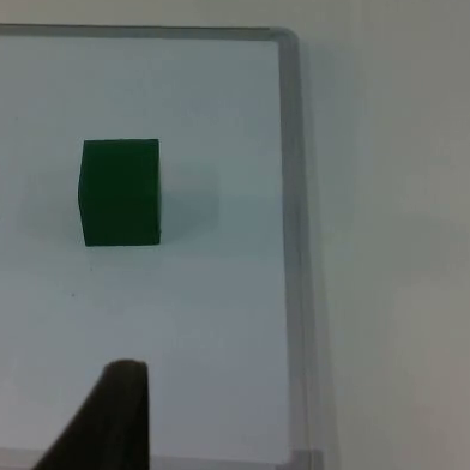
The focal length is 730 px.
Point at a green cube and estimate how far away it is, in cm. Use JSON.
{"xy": [118, 191], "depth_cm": 43.5}
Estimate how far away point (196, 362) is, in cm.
41.3
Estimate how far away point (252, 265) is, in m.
0.457
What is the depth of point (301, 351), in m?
0.416
